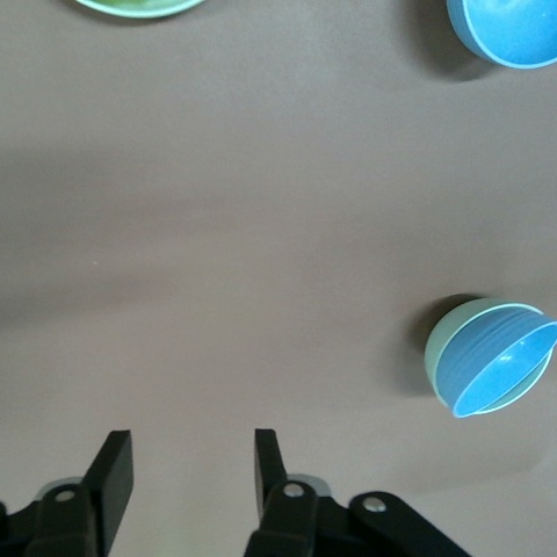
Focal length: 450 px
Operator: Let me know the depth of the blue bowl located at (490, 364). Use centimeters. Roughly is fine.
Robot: Depth: 41cm.
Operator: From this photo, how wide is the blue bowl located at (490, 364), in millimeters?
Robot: I'd say 120mm.
